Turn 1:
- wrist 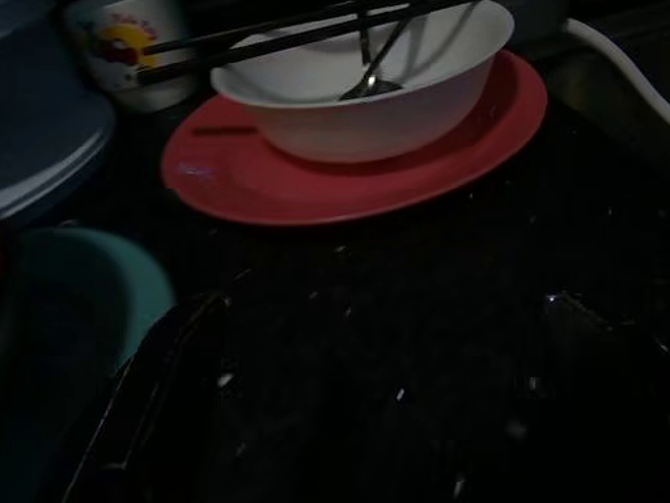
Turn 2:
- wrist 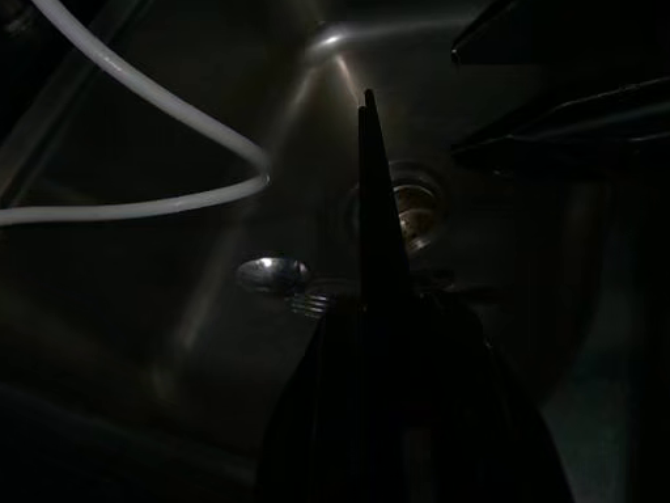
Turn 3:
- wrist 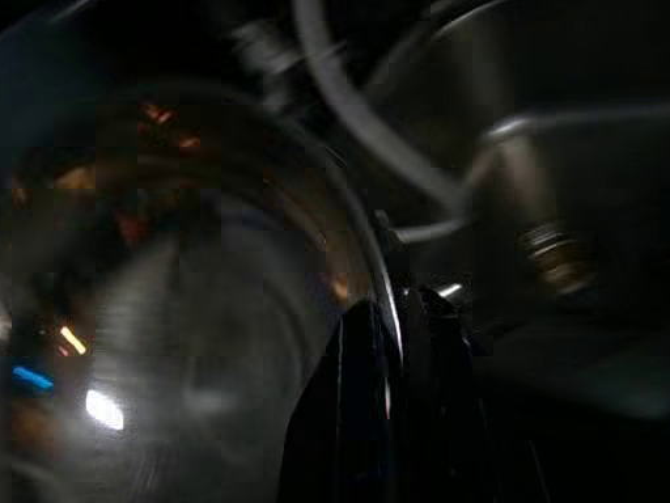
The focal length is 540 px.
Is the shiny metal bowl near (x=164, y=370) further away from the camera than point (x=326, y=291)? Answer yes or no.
Yes
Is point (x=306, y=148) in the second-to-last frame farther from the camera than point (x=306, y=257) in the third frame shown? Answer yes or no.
Yes
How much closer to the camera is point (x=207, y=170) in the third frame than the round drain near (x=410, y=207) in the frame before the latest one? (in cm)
31.8 cm
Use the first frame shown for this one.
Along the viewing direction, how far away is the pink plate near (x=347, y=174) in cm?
Around 28.0 cm
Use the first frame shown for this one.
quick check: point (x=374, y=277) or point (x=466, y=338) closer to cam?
Point (x=466, y=338)
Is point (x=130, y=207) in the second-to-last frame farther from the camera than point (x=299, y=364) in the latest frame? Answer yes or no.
Yes
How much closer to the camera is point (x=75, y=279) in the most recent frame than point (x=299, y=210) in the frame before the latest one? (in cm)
32.6 cm
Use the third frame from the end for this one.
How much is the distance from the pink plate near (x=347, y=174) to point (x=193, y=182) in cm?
Around 8.3 cm
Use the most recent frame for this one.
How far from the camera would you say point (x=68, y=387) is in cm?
Around 17.7 cm
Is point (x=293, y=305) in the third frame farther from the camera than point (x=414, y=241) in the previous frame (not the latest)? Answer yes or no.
No
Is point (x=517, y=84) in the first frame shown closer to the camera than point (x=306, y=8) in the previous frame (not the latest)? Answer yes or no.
Yes
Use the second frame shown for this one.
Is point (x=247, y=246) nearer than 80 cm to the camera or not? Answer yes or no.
Yes
